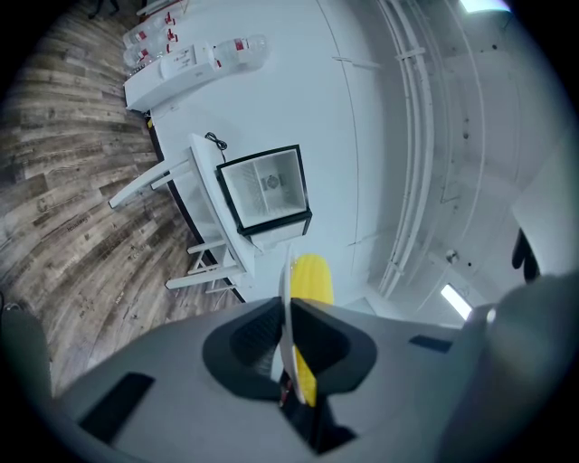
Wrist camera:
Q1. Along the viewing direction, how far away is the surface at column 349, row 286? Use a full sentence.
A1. The range from the camera to the surface at column 349, row 286 is 2.71 m.

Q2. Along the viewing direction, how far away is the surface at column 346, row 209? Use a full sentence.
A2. The range from the camera to the surface at column 346, row 209 is 1.72 m.

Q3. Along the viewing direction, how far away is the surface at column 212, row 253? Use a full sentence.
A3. The range from the camera to the surface at column 212, row 253 is 1.56 m.

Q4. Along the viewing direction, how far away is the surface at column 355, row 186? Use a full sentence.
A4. The range from the camera to the surface at column 355, row 186 is 1.58 m.

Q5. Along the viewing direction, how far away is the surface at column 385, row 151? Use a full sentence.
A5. The range from the camera to the surface at column 385, row 151 is 1.41 m.

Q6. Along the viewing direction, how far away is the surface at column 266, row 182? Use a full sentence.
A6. The range from the camera to the surface at column 266, row 182 is 0.92 m.

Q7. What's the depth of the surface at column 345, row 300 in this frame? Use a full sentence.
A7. The distance from the camera to the surface at column 345, row 300 is 2.70 m.

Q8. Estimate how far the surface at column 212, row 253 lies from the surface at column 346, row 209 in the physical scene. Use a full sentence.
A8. Between the surface at column 346, row 209 and the surface at column 212, row 253, the distance is 1.82 m.

